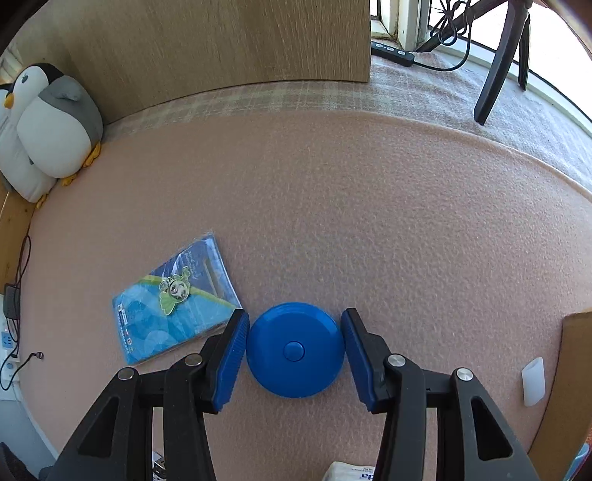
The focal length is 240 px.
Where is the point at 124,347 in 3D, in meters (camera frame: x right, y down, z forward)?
(-0.132, 0.080, 0.132)

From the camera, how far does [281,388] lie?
0.101 meters

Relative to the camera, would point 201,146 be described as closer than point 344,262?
No

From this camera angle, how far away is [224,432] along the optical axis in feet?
0.358

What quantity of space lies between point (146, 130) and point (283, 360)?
286 mm

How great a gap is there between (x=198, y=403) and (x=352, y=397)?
86mm

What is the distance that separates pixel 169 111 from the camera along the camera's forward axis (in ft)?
0.739

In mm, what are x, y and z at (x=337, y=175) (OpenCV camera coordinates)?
(27, -44, 153)

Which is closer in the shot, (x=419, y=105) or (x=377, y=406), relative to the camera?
(x=377, y=406)

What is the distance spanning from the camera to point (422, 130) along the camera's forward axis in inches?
6.14

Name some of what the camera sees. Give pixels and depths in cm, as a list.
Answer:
- small central button [294,348]: 10.4 cm

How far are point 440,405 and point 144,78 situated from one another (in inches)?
15.12

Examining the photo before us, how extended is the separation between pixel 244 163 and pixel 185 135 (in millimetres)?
87

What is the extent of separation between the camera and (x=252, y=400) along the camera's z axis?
0.115 meters

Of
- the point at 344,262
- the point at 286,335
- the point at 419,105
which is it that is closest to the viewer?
the point at 286,335

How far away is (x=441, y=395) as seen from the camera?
2.28 inches

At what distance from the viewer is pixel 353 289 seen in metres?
0.128

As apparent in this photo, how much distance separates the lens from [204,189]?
0.556ft
